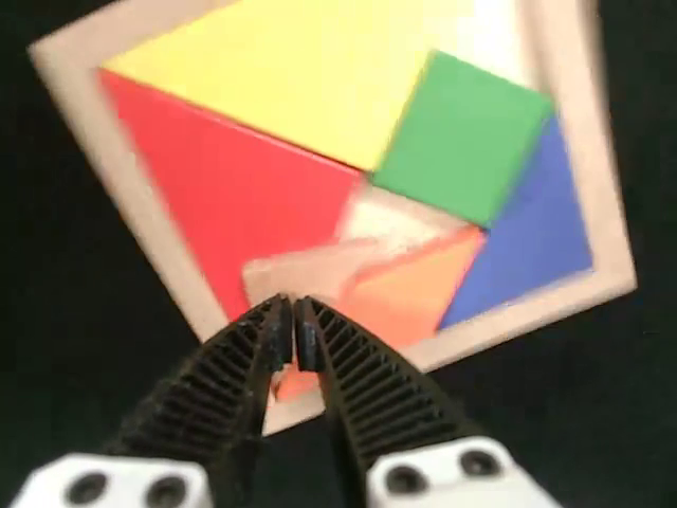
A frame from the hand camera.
distance from camera to the tray at <598, 170>? A rough figure will do.
Answer:
The distance between the lens and the tray at <598, 170> is 13 centimeters.
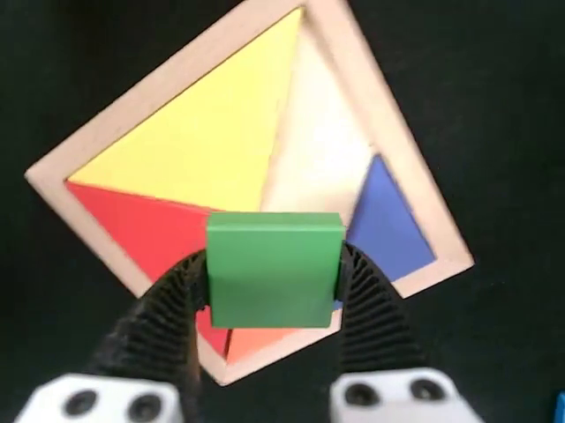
distance from camera to the tray at <392, 141>? A rough figure will do.
Answer:
The distance between the lens and the tray at <392, 141> is 14 centimeters.
